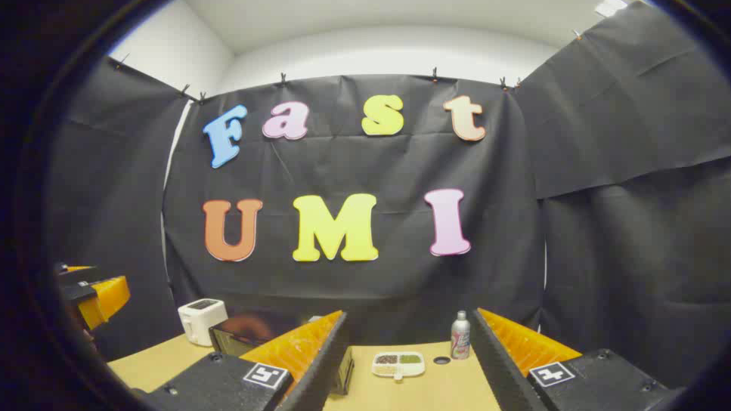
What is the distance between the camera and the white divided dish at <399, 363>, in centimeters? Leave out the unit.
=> 60.6
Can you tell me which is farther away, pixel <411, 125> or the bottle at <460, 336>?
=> pixel <411, 125>
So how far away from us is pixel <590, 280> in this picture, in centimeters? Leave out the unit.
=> 55.3
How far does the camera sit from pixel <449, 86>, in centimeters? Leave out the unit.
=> 110.3
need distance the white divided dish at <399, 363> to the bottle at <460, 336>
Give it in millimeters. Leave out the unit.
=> 220
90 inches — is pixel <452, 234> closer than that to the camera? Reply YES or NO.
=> YES
